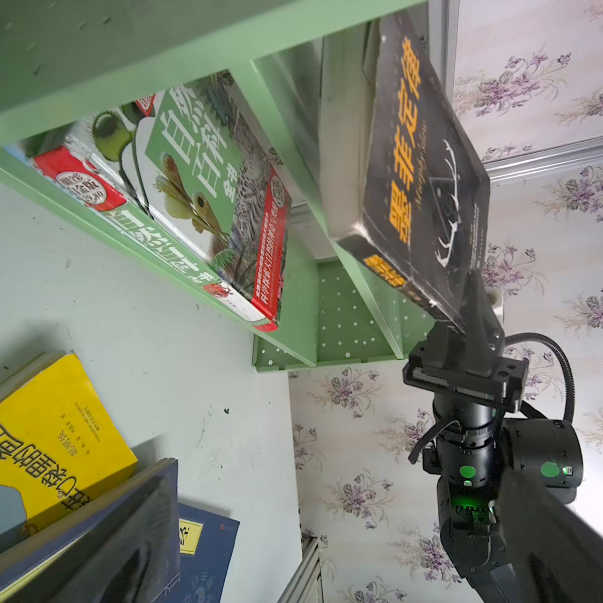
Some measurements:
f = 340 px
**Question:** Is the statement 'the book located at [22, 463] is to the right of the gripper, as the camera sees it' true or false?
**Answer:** False.

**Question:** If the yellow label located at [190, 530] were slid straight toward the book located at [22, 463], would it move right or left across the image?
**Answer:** Left.

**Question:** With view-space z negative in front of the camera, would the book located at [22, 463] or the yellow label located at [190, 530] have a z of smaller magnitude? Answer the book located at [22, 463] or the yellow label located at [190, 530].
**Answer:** The book.

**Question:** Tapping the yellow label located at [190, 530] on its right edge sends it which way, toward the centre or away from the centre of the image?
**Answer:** Away from the centre.

